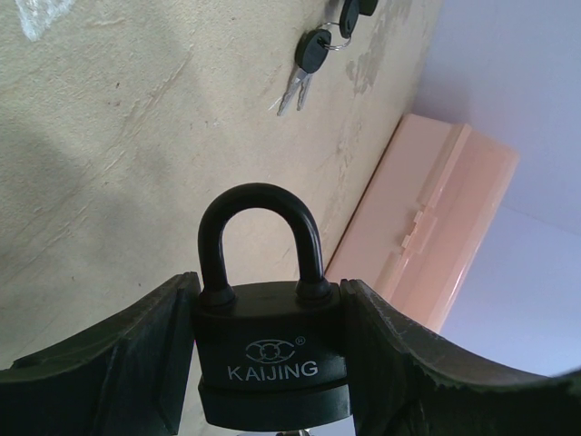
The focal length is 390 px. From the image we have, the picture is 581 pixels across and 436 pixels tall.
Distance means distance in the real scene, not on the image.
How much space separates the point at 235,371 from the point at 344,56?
0.852ft

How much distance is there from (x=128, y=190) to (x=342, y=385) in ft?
0.362

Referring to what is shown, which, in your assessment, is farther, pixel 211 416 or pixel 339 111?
pixel 339 111

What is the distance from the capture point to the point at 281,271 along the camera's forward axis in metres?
0.429

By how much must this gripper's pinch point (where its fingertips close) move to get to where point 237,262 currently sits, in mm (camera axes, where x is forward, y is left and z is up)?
(150, 33, -9)

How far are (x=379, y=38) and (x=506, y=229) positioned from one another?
2.305 ft

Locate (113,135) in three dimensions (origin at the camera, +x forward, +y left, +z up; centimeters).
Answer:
(13.6, 6.2, 2.9)

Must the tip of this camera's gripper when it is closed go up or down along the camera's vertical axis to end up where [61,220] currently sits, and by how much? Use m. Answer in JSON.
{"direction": "up", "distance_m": 0.025}

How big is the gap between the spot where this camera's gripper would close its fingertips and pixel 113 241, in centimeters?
6.9

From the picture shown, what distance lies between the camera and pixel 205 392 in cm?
13.8

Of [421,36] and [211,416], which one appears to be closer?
[211,416]

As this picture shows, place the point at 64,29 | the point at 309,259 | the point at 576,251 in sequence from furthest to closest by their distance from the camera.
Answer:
the point at 576,251, the point at 309,259, the point at 64,29

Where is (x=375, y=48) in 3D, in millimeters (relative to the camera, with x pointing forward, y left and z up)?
(378, -82, 164)

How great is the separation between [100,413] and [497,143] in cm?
72.5

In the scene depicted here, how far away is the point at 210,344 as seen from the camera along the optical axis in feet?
0.434

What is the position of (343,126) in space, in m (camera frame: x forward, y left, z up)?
(0.399, -0.054, 0.093)

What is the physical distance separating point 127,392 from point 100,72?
9.5cm

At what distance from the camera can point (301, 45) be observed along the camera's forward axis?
0.750 ft

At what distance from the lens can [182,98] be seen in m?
0.160

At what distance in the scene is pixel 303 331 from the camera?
0.129 meters

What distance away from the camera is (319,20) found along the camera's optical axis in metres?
0.241

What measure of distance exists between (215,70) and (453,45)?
604 millimetres

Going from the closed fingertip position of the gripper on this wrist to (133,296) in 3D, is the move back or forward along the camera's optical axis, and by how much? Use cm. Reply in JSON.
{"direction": "forward", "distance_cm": 4.5}

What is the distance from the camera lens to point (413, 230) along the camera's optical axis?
0.649 m

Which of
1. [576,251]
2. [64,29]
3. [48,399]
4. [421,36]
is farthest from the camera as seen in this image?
[576,251]

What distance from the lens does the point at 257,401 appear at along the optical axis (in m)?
0.134

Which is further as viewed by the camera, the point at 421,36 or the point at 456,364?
the point at 421,36
